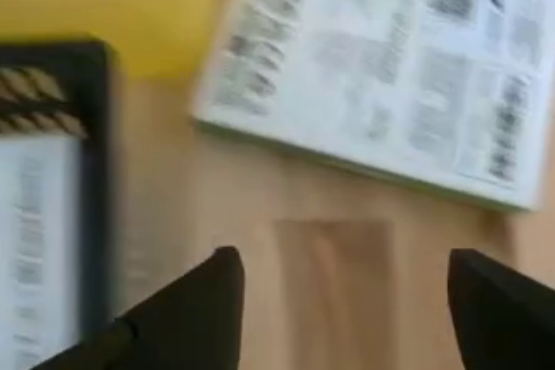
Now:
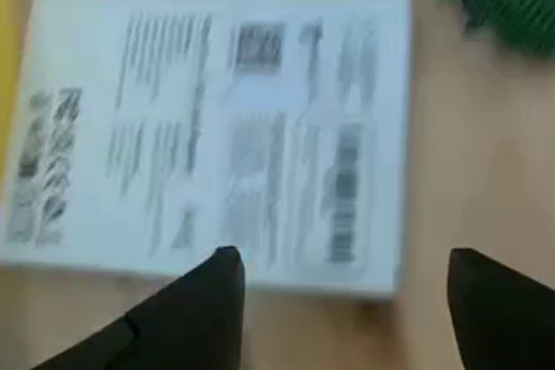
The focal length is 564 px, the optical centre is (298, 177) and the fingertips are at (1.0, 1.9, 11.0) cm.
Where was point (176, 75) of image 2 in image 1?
[382, 3]
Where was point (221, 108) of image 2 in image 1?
[417, 39]
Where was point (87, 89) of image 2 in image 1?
out of view
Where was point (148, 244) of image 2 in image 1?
[347, 131]
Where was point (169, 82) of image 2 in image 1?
[375, 7]
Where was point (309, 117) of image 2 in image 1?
[487, 63]
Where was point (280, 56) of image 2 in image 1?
[468, 11]
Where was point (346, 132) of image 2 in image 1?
[511, 82]
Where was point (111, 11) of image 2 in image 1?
out of view
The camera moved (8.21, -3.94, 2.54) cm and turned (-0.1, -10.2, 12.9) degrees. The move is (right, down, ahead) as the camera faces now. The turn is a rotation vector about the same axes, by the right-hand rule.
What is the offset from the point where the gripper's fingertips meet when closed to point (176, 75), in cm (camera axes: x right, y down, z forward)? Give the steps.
Match in image 1: (382, 3)
Lens distortion: small
Corrected for the turn = (382, 3) rotated by (0.1, 10.2, -12.9) degrees = (444, -31)
Shift in x = 444 - 176 = 268 px
Pixels from centre = 444 - 298 = 146 px
Depth = (focal length × move right - pixels from centre × move ahead) / shift = (564 × 8.21 - 146 × 2.54) / 268 = (4630.44 - 370.84) / 268 = 4259.6 / 268 = 15.9 cm
Right of the camera = (x - centre x) × depth / focal length = (176 - 298) × 15.9 / 564 = -3.4 cm
Down from the camera = (y - centre y) × depth / focal length = (75 - 177) × 15.9 / 564 = -2.9 cm
From the fingertips = (right, down, depth) - fingertips = (-3.4, -2.9, 15.9) - (1.0, 1.9, 11.0) = (-4.4, -4.8, 4.9) cm
If I closed now, would that point be between the fingertips? no
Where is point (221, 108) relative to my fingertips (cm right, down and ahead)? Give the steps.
Match in image 1: (417, 39)
Lens distortion: small
Corrected for the turn = (417, 39) rotated by (0.1, 10.2, -12.9) degrees = (490, -5)
Shift in x = 490 - 221 = 269 px
Pixels from centre = 490 - 298 = 192 px
Depth = (focal length × move right - pixels from centre × move ahead) / shift = (564 × 8.21 - 192 × 2.54) / 269 = (4630.44 - 487.68) / 269 = 4142.76 / 269 = 15.4 cm
Right of the camera = (x - centre x) × depth / focal length = (221 - 298) × 15.4 / 564 = -2.1 cm
Down from the camera = (y - centre y) × depth / focal length = (108 - 177) × 15.4 / 564 = -1.9 cm
From the fingertips = (right, down, depth) - fingertips = (-2.1, -1.9, 15.4) - (1.0, 1.9, 11.0) = (-3.1, -3.8, 4.4) cm
If I closed now, would that point be between the fingertips? no
